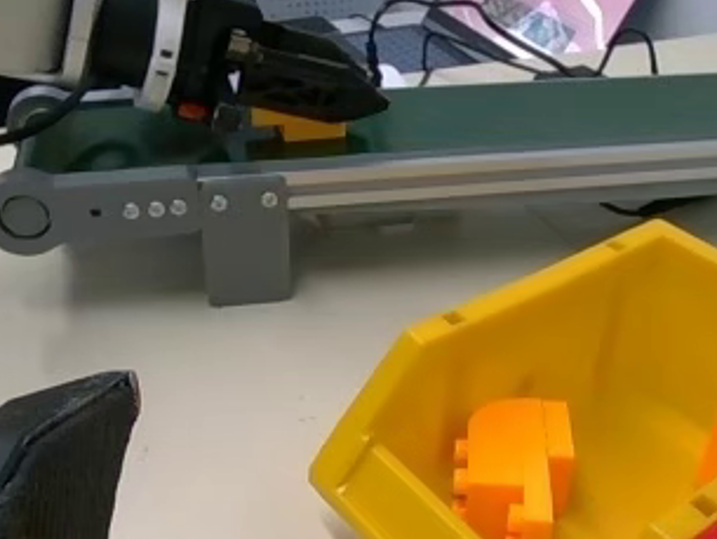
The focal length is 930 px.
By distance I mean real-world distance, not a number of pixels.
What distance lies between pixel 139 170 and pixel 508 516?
23.0 centimetres

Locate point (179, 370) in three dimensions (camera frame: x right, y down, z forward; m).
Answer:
(-0.079, 0.045, 0.412)

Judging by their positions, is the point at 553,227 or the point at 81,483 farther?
the point at 553,227

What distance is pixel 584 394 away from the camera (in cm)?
38.3

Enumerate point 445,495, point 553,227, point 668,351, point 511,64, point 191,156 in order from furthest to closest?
point 511,64, point 553,227, point 191,156, point 668,351, point 445,495

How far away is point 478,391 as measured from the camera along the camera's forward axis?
333mm

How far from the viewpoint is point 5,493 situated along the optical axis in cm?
7.0

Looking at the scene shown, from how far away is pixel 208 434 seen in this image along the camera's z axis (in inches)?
14.81

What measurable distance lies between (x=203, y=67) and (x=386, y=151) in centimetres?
9.4

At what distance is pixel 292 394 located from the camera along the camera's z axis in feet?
1.31

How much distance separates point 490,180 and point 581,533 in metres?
0.18

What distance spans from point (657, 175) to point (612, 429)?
157 millimetres

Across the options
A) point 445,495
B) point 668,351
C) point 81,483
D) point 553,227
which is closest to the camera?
point 81,483

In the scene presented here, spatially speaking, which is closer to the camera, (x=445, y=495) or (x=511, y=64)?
(x=445, y=495)

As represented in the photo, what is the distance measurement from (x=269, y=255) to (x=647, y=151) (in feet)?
0.64

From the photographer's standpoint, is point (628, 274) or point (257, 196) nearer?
point (628, 274)

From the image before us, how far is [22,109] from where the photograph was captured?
458 millimetres

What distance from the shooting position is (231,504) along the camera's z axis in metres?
0.34

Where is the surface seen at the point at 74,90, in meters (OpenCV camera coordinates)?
(-0.134, -0.084, 0.440)

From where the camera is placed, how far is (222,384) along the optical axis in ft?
1.33

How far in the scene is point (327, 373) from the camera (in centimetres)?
41.2

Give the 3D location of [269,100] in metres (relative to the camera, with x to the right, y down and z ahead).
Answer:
(-0.042, -0.079, 0.439)

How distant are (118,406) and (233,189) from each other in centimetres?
33.5
